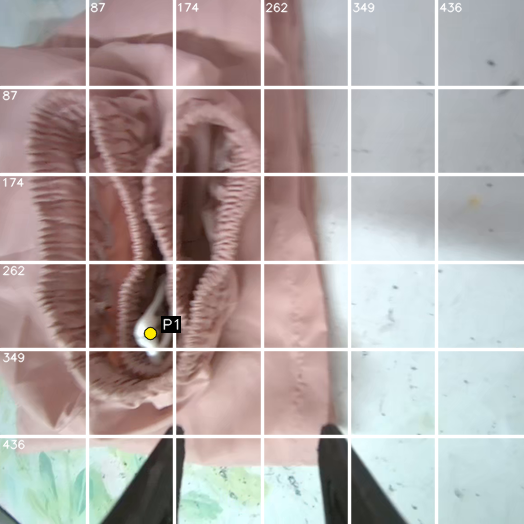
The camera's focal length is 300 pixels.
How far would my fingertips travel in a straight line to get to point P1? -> Roughly 0.078 m.
